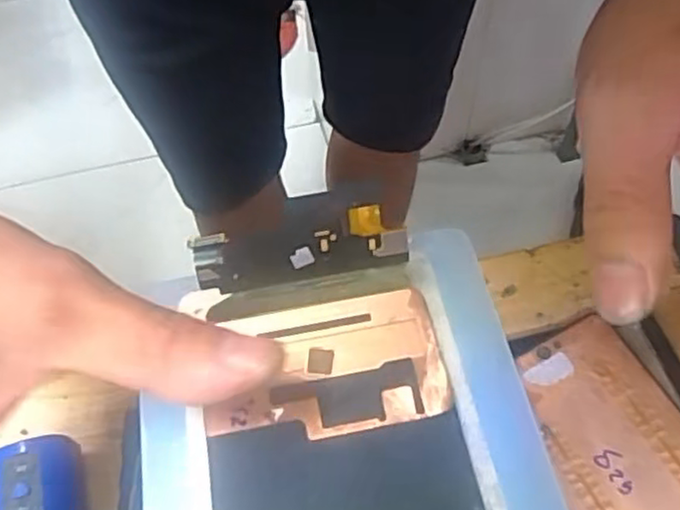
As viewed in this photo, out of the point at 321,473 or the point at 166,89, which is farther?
the point at 166,89

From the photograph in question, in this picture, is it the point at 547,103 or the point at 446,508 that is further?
the point at 547,103

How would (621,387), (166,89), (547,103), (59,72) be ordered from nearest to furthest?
(621,387), (166,89), (547,103), (59,72)

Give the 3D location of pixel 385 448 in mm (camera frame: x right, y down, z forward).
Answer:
(12, 52, 185)

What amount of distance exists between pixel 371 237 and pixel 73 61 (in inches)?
59.17

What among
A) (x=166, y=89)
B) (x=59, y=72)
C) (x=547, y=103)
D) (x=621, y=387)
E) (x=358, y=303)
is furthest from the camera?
(x=59, y=72)

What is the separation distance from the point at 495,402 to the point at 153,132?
0.549 metres

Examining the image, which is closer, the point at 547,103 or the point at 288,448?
the point at 288,448

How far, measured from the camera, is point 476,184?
52.50 inches

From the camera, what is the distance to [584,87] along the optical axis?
201 millimetres

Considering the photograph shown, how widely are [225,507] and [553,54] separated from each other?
1117mm

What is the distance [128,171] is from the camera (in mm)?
1309

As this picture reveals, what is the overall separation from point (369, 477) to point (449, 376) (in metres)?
0.036

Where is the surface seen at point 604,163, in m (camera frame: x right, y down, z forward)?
(0.075, -0.026, 0.194)

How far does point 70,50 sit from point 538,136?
102.7cm

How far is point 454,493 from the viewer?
0.178 meters

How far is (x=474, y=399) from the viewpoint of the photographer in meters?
0.193

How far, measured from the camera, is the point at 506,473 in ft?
0.594

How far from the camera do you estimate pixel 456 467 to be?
18.2cm

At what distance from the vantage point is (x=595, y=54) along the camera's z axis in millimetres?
202

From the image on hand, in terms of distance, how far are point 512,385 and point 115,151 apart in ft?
4.712

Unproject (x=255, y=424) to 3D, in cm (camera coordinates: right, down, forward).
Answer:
(-2.3, 4.7, 19.0)

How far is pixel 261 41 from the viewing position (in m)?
0.658
